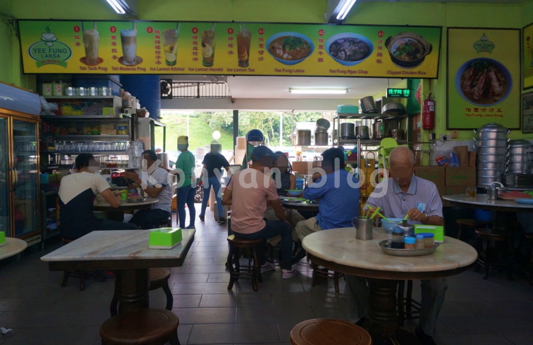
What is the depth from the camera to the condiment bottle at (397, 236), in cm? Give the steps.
Edges: (397, 225), (397, 248)
Real size across the view ~ 13.7 cm
Size in the image = 248 - 225 = 23 px
Focal length ~ 370 px
Distance from the camera = focal length * real size / size in the image = 370 * 13.7 / 23 = 220.4 cm
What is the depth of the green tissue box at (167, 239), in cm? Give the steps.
Edges: (148, 238), (182, 238)
Real size across the view ~ 21.3 cm
Size in the image = 182 - 148 = 34 px
Distance from the camera = focal length * real size / size in the image = 370 * 21.3 / 34 = 231.8 cm
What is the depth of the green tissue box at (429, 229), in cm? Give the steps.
Edges: (414, 232), (444, 234)
Real size across the view ~ 19.4 cm
Size in the image = sqrt((444 - 414)**2 + (234 - 232)**2) = 30 px
Distance from the camera = focal length * real size / size in the image = 370 * 19.4 / 30 = 239.3 cm
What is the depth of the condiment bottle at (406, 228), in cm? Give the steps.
Edges: (403, 219), (412, 236)
Real size across the view ~ 11.4 cm
Size in the image = sqrt((412 - 403)**2 + (236 - 219)**2) = 19 px
Distance from the camera = focal length * real size / size in the image = 370 * 11.4 / 19 = 222.0 cm
